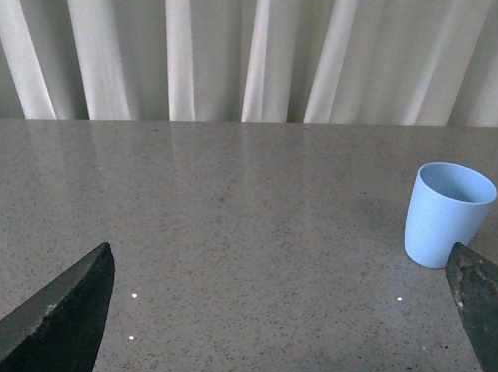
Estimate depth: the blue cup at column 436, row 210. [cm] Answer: 39.7 centimeters
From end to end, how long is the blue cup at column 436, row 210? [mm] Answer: 114 millimeters
